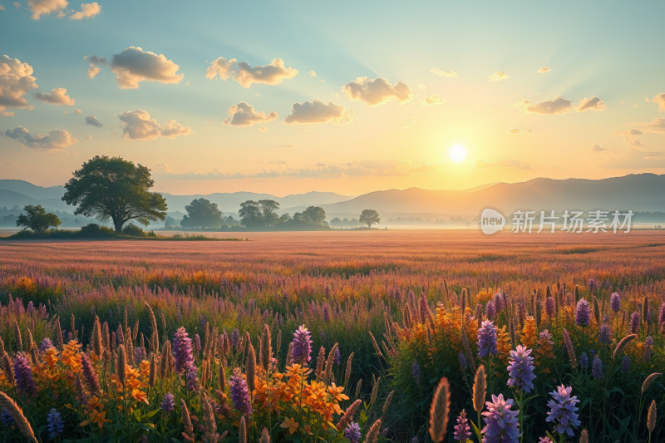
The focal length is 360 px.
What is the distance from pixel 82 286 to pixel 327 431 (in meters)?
12.2

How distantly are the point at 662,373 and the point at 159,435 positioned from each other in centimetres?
468

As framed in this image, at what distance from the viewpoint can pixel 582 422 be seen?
11.6 feet

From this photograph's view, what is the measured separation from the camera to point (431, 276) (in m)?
12.9

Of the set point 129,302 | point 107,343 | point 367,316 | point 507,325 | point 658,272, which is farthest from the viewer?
point 658,272

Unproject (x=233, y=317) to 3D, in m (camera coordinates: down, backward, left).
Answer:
(1.88, -7.02, 1.94)

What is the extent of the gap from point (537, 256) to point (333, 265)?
1434 cm

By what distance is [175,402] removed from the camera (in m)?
2.97

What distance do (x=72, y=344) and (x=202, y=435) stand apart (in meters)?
1.91

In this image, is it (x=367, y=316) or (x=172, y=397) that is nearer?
(x=172, y=397)

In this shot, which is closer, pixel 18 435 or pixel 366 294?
pixel 18 435

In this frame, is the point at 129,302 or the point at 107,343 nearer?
the point at 107,343

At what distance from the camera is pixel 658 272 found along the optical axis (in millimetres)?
13680

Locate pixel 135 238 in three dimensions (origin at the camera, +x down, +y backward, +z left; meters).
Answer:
(3.02, -65.19, 35.68)

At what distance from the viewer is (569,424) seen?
6.77 feet

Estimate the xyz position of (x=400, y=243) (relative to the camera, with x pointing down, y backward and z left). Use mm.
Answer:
(2906, -46500, -8771)

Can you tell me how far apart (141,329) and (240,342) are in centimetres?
496

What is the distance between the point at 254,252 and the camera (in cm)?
3203

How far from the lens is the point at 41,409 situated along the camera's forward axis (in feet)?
9.87

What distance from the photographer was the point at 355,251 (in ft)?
104

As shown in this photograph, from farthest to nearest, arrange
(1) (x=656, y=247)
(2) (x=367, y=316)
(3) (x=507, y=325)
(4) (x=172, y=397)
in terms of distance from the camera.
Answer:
1. (1) (x=656, y=247)
2. (2) (x=367, y=316)
3. (3) (x=507, y=325)
4. (4) (x=172, y=397)

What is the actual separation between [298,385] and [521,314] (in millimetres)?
2742

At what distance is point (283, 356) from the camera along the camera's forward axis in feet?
20.1
